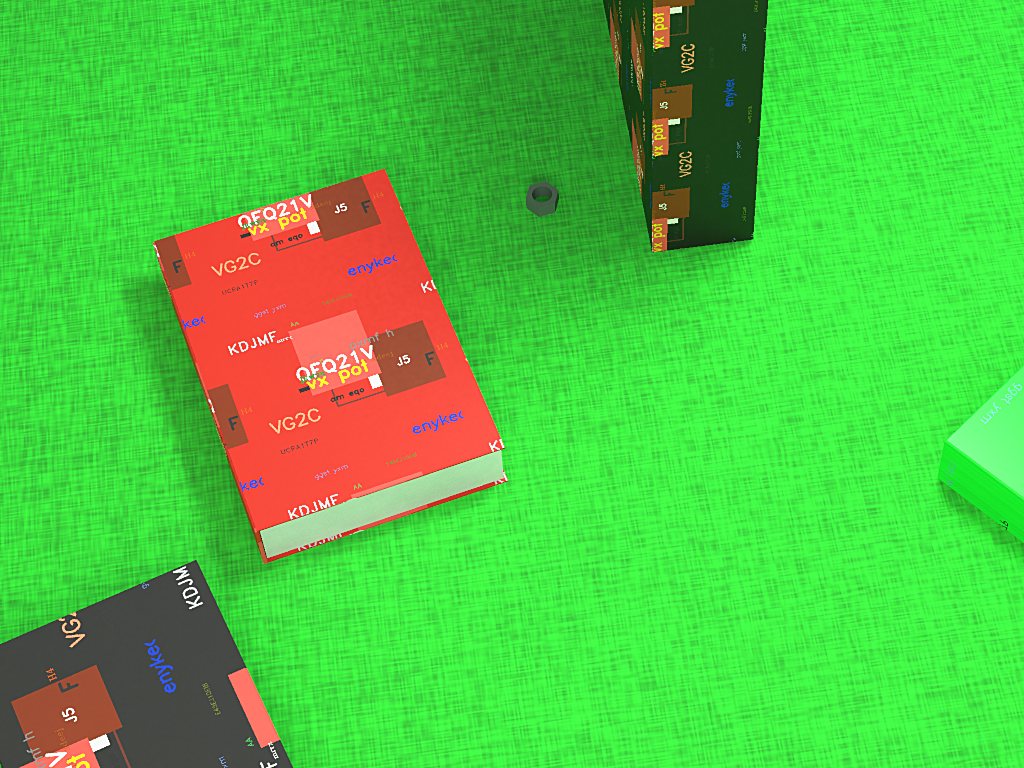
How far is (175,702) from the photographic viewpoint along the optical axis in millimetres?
1101

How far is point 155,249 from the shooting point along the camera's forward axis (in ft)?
4.091

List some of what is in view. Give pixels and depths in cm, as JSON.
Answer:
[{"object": "book", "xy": [329, 365], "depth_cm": 120.0}]

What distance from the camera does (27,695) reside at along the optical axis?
1106 millimetres

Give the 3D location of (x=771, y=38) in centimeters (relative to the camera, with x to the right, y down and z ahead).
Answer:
(14.7, -19.5, 134.7)

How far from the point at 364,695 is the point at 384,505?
9.8cm

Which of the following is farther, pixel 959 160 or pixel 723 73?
pixel 959 160

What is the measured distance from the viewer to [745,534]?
1173 mm

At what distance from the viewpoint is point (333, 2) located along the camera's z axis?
1378 millimetres

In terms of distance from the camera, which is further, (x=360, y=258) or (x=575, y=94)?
(x=575, y=94)

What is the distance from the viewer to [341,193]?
126.0 cm

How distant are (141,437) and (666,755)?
0.319 metres

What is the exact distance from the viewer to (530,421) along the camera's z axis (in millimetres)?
1215

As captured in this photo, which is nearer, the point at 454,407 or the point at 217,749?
the point at 217,749

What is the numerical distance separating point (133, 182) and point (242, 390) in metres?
0.179

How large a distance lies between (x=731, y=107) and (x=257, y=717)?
37.6cm

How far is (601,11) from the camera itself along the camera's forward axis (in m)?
1.364

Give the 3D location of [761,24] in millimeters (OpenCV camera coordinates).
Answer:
(118, -170, 1127)
